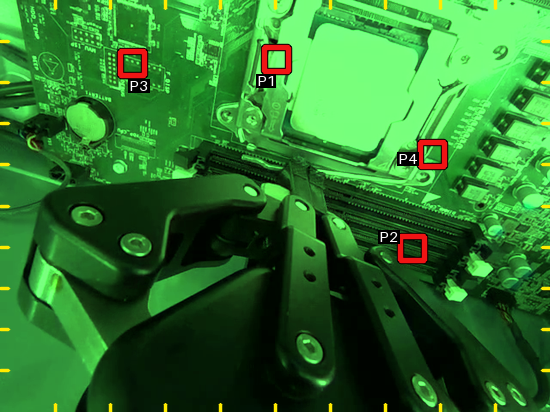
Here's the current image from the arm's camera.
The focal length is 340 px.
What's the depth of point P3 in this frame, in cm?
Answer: 14.8 cm.
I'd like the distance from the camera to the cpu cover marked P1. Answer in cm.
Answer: 13.1 cm.
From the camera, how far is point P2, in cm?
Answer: 17.7 cm.
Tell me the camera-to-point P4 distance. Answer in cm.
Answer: 14.9 cm.
